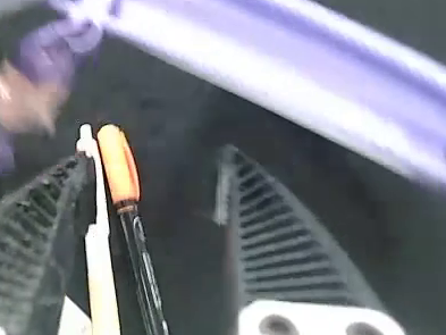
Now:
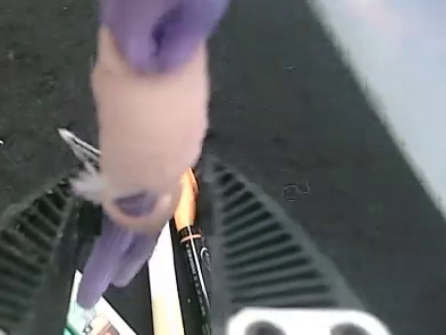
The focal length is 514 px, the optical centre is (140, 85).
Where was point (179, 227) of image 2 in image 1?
[117, 198]
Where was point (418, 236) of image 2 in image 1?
[339, 186]
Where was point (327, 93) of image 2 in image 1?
hidden
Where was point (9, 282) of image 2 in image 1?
on the gripper
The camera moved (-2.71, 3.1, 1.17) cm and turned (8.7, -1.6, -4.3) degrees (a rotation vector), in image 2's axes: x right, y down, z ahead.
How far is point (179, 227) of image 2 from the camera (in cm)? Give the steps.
Match in image 1: (117, 198)
Lens distortion: small
Without the rotation = (117, 198) rotated by (-8.7, 1.6, 4.3) degrees = (119, 281)
Shift in x = 119 - 179 = -60 px
Pixels from centre = 119 - 140 = -21 px
Depth = (focal length * move right - pixels from centre * move ahead) / shift = (514 * (-2.71) - (-21) * 1.17) / (-60) = (-1392.94 - (-24.57)) / (-60) = -1368.37 / (-60) = 22.8 cm
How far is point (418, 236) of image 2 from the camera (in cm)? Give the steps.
Match in image 1: (339, 186)
Lens distortion: small
Without the rotation = (339, 186) rotated by (-8.7, 1.6, 4.3) degrees = (354, 288)
Shift in x = 354 - 418 = -64 px
Pixels from centre = 354 - 140 = 214 px
Depth = (focal length * move right - pixels from centre * move ahead) / shift = (514 * (-2.71) - 214 * 1.17) / (-64) = (-1392.94 - 250.38) / (-64) = -1643.32 / (-64) = 25.7 cm
